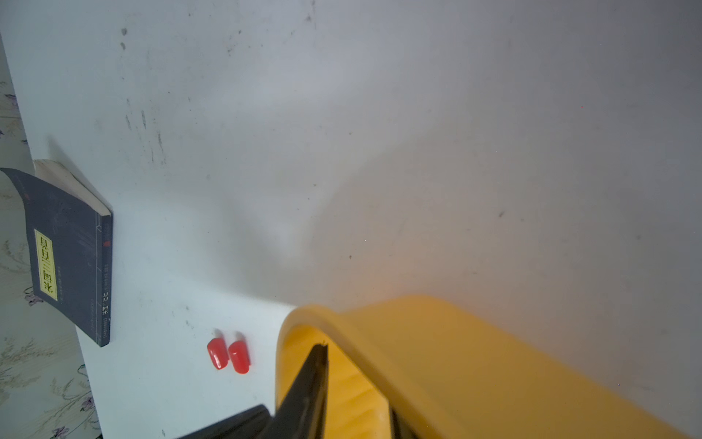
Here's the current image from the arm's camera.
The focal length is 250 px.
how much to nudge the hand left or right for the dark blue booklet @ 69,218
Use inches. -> From here, 11.7 inches to the left.
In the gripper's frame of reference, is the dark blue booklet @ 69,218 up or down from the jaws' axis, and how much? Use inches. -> Move the gripper 1.1 inches down.
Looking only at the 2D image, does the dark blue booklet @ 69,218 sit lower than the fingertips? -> No.
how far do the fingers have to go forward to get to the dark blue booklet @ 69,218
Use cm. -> 16.4 centimetres along the approach axis.
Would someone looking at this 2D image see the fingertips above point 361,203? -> No.
